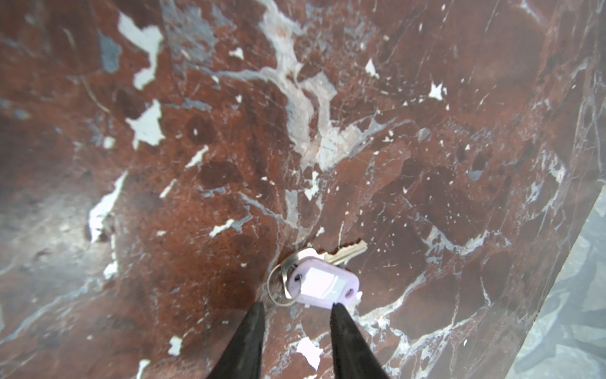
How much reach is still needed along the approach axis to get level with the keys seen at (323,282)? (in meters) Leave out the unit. 0.016
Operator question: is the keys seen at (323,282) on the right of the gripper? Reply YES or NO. YES
